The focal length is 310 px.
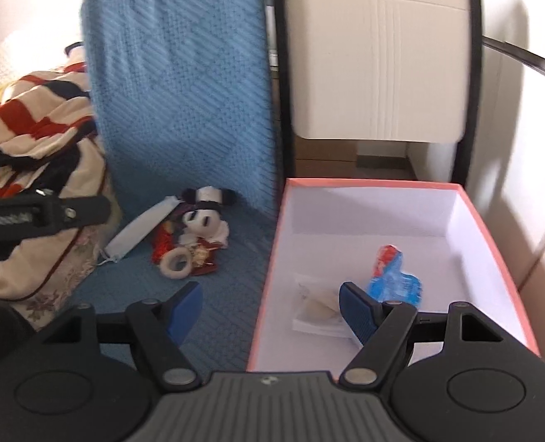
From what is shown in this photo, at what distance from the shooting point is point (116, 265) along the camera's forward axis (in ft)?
1.778

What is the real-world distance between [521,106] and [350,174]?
671mm

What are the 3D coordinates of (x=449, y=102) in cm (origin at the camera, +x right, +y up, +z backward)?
(29.1, 19.3, -42.1)

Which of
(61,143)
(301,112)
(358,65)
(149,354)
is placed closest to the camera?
(149,354)

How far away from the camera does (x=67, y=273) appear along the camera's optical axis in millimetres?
471

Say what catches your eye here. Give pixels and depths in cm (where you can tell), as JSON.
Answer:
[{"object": "blue cushioned seat", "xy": [224, 315], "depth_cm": 44.7}, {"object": "pink box", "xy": [486, 244], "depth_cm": 36.3}, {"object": "panda plush", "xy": [204, 219], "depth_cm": 53.1}, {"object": "white face mask", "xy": [141, 227], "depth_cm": 55.8}, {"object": "white ring", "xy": [179, 263]}, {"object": "pale flat packet", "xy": [316, 310], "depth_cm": 43.6}]

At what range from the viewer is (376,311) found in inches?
3.66

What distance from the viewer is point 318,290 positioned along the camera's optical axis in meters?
0.466

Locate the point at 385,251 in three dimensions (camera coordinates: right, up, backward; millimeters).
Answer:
(157, -43, -411)

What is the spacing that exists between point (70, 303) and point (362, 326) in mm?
554

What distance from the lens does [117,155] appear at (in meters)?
0.561

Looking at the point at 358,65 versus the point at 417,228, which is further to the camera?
the point at 417,228

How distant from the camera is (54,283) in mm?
435

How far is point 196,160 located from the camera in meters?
0.555

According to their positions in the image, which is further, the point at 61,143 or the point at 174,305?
the point at 61,143

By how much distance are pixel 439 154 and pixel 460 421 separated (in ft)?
3.577

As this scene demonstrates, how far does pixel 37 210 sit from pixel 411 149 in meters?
1.510

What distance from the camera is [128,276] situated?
519 mm
